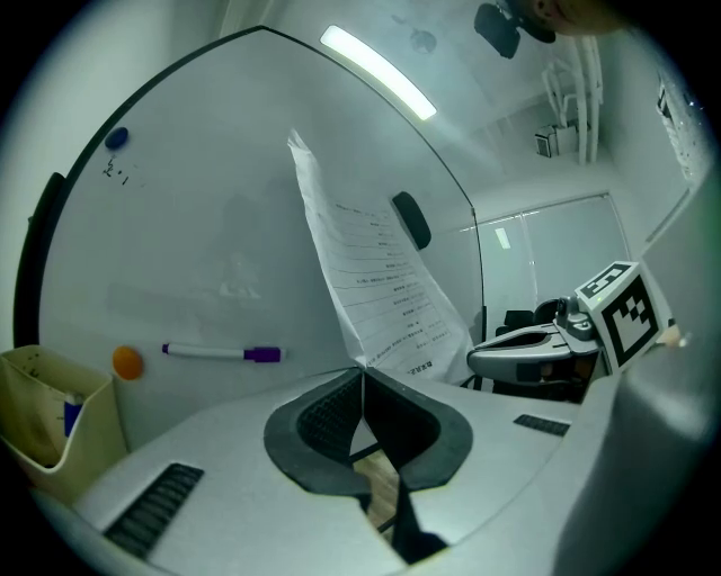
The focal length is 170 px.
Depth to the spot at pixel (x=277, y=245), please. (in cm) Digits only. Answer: 17.1
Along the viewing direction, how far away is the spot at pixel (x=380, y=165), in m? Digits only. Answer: 0.298
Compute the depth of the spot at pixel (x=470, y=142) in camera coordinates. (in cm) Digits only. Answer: 192.8
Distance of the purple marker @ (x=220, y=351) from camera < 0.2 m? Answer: yes
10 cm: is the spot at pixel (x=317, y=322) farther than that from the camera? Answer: yes
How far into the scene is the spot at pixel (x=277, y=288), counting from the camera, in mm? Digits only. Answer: 169
